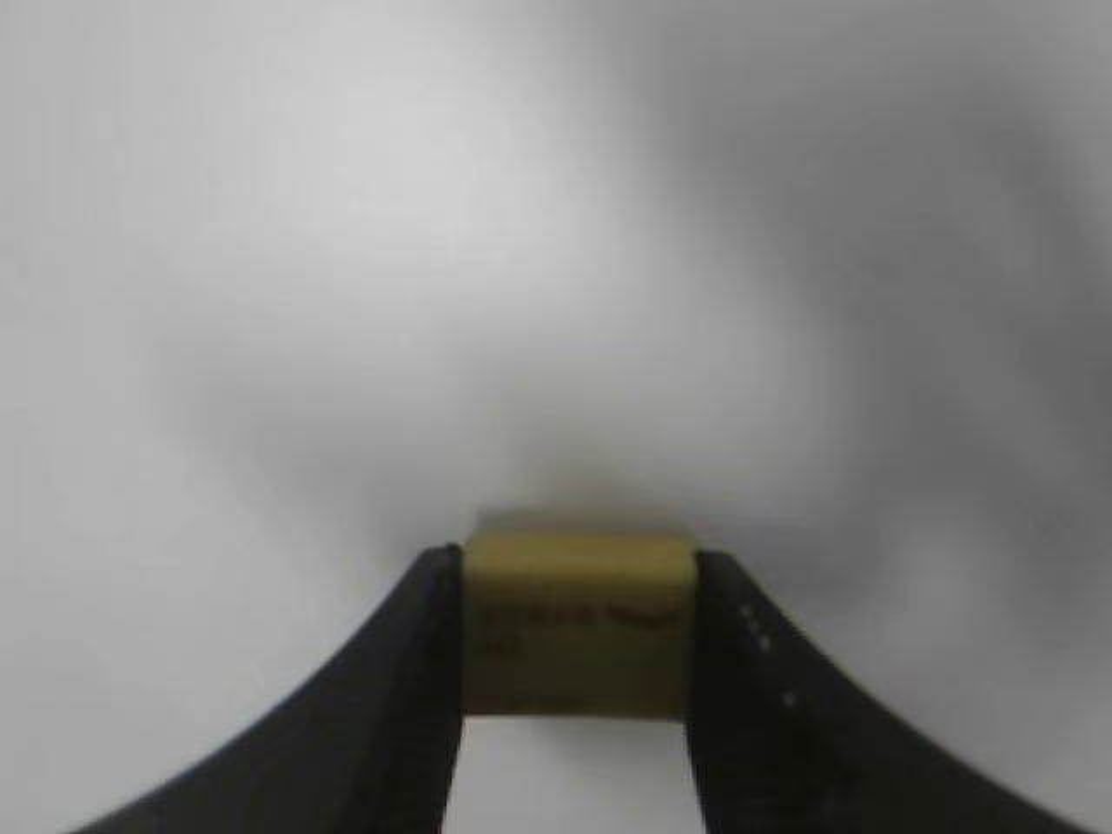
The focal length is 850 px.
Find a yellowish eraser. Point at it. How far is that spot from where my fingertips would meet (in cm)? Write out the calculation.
Where the fingertips would meet: at (575, 638), depth ≈ 12.0 cm
Yellowish eraser: at (577, 621), depth ≈ 10.8 cm
Forward = object depth − fingertip depth = 10.8 − 12.0 = -1.2 cm
Right of the fingertips ≈ 0.0 cm
Down from the fingertips ≈ -0.6 cm
Distance = √(forward² + right² + down²) = √((-1.2)² + 0.0² + (-0.6)²) = 1.3 cm
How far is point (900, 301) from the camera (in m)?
0.12
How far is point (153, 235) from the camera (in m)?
0.13
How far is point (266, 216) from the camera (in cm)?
12.8
